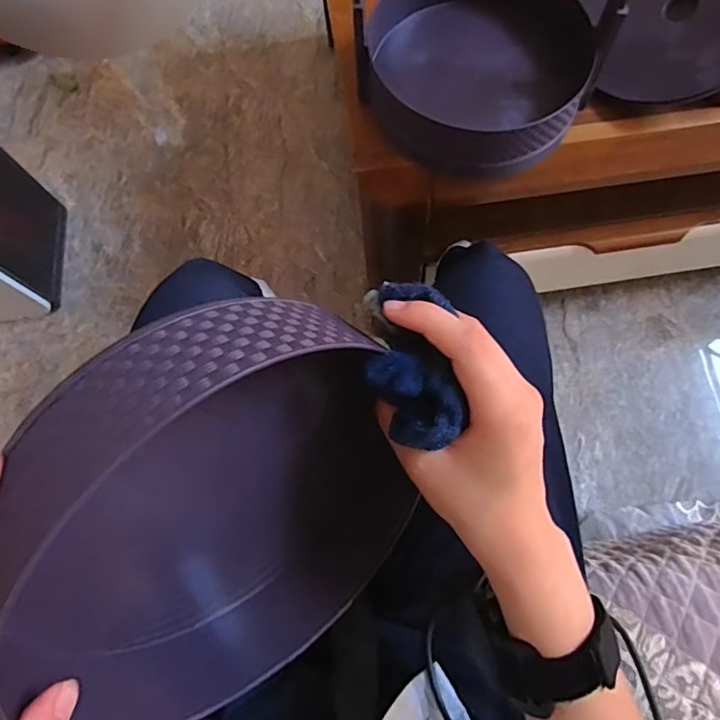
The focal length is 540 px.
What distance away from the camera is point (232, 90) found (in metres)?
1.17

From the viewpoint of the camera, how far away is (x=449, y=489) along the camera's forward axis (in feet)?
0.82

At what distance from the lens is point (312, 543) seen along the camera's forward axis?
0.34m

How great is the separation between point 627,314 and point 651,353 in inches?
3.26

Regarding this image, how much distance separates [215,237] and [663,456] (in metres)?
0.91

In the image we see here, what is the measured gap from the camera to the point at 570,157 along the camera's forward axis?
1.785ft

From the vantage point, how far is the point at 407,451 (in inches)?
10.07

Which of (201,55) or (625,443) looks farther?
(201,55)

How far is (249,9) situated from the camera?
1225 millimetres

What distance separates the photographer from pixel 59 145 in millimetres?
1140

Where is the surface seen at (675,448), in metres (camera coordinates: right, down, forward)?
(0.543, 0.150, 0.905)

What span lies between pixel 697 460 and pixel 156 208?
1.10 meters

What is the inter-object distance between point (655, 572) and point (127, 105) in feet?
4.18

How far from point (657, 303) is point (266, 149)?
837 millimetres

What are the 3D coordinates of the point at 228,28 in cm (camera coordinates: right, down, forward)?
(-30.4, -77.4, 121.7)

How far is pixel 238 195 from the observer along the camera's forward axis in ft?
3.56

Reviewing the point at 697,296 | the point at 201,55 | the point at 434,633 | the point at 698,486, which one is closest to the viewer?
the point at 434,633

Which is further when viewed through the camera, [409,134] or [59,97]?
[59,97]

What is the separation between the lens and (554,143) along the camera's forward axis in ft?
1.65

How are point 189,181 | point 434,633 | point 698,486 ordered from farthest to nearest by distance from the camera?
point 189,181 > point 698,486 > point 434,633

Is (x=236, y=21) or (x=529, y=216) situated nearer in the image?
(x=529, y=216)

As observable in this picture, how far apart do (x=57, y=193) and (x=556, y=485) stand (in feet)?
3.57

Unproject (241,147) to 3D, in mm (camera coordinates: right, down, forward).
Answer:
(-250, -450, 1119)
